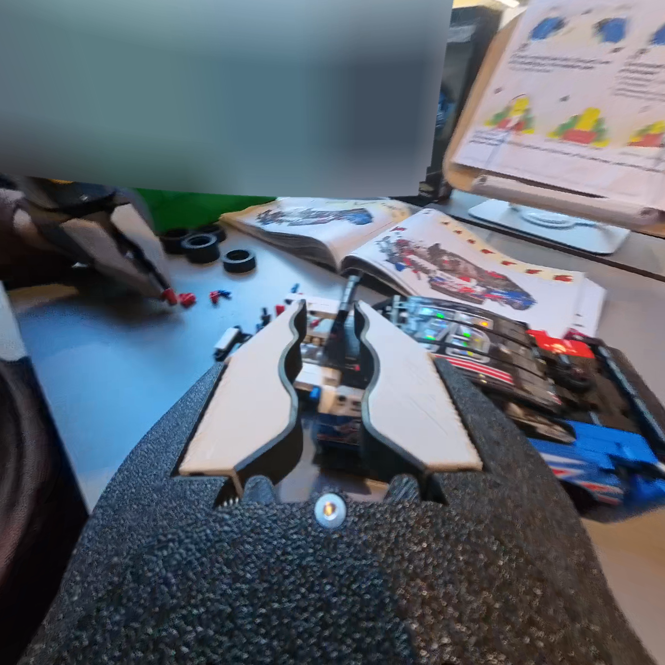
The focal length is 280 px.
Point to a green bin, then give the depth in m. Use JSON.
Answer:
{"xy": [201, 209], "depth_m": 0.436}

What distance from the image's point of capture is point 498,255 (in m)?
0.39

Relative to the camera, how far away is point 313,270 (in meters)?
0.36

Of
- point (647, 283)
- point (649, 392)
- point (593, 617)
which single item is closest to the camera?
point (593, 617)

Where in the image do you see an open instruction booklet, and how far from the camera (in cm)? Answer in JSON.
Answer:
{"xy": [396, 248], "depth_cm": 33.7}

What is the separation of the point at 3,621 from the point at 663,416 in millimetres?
431

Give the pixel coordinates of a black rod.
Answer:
(347, 298)

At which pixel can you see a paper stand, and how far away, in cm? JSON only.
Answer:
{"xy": [561, 108], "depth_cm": 37.4}

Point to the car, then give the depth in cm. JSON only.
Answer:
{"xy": [468, 345], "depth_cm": 16.8}

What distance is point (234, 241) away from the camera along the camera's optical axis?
0.42m

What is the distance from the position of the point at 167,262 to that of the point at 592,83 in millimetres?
594

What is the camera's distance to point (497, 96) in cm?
40.9

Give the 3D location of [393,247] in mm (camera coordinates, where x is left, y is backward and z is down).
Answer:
(-74, -338, -103)

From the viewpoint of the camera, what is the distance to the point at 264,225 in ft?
1.39

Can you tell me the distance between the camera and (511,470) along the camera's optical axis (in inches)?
2.46

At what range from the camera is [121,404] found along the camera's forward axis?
0.21 metres

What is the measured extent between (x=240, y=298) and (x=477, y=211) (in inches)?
18.50

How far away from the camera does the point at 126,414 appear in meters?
0.21

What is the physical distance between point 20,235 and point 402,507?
1.367 ft

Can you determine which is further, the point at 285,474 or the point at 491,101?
the point at 491,101

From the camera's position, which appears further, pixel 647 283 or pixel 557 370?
pixel 647 283

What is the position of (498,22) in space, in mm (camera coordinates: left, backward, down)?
(-247, -414, -460)
